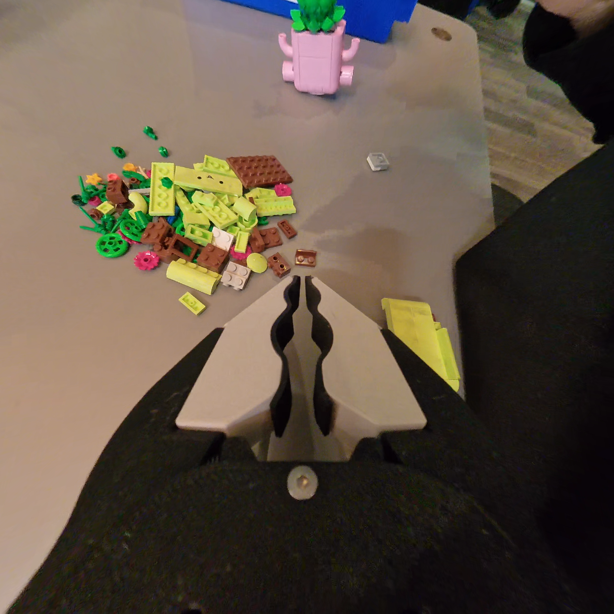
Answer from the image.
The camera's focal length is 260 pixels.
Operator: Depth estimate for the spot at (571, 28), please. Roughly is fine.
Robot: I'd say 0.19 meters.
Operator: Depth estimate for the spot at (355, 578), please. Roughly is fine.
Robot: I'd say 0.04 meters.
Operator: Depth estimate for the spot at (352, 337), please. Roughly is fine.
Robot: I'd say 0.09 meters.
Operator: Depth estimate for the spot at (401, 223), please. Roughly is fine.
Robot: I'd say 0.24 meters.
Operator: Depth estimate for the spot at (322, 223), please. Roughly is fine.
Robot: I'd say 0.22 meters.
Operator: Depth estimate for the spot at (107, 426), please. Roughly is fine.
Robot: I'd say 0.14 meters.
